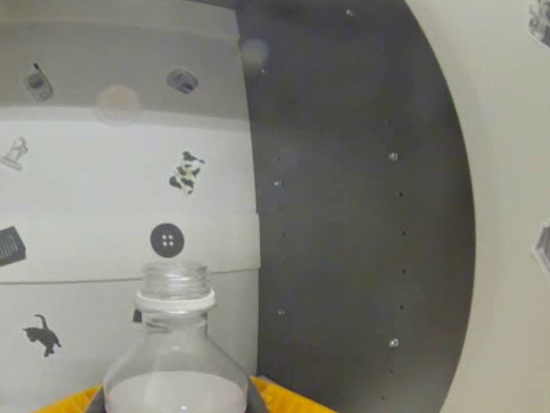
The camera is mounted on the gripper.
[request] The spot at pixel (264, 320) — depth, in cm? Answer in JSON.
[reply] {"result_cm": 40.9}
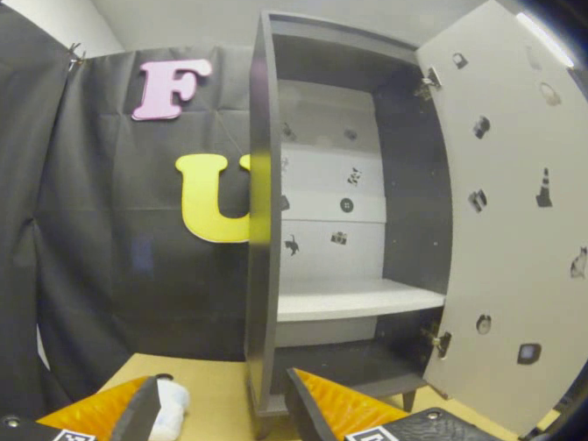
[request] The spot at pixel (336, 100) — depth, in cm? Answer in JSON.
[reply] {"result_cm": 78.2}
